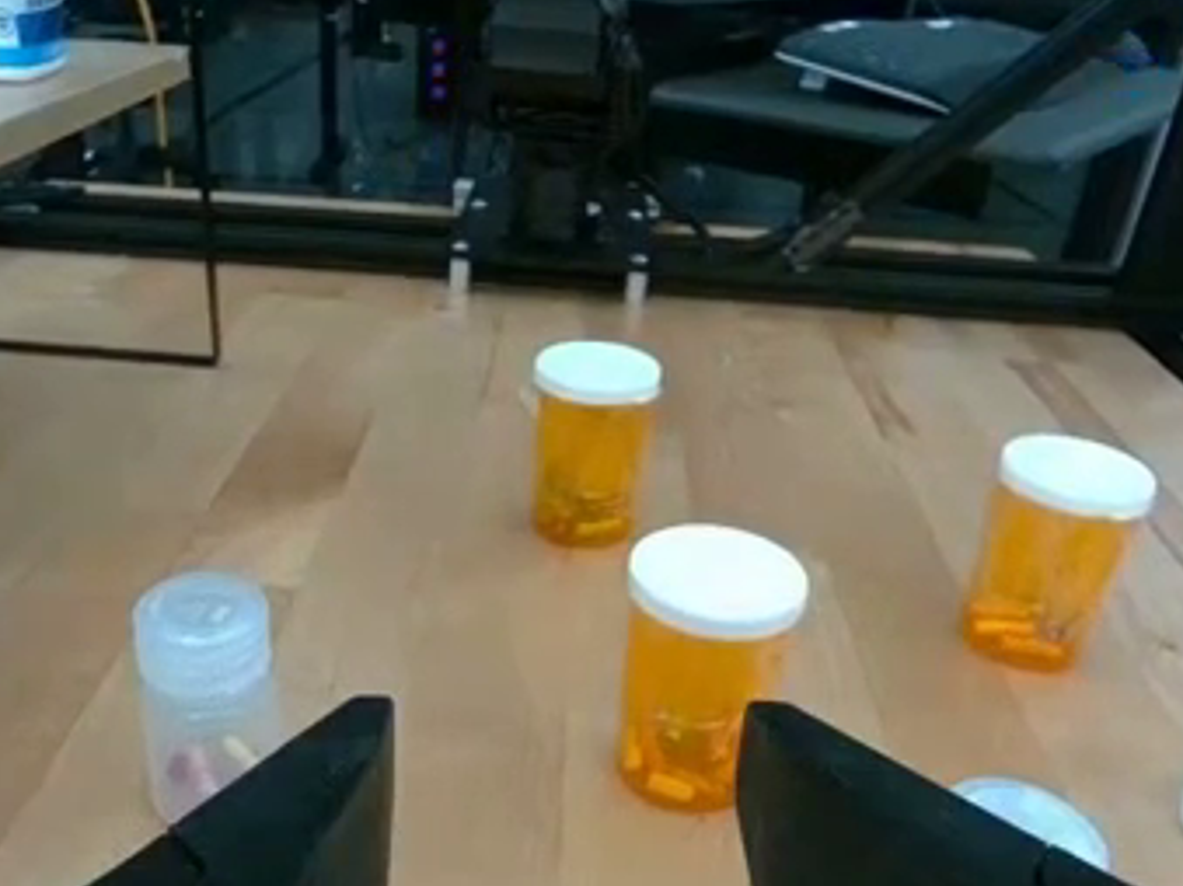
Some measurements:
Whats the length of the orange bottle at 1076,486 7.6 centimetres
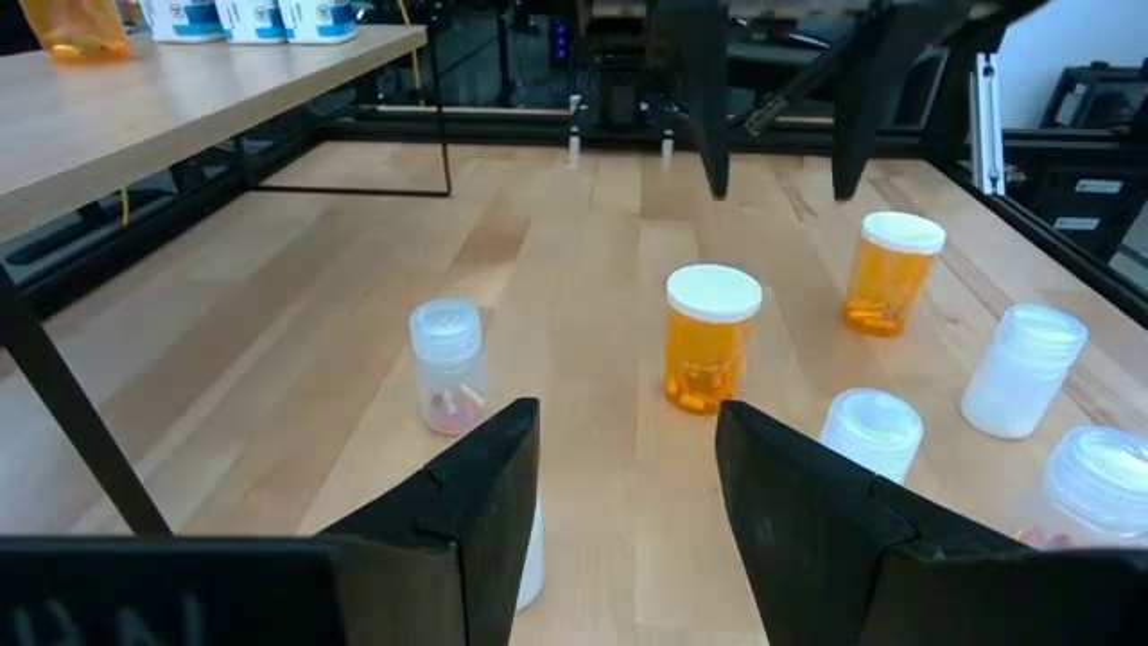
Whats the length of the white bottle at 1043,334 6.8 centimetres
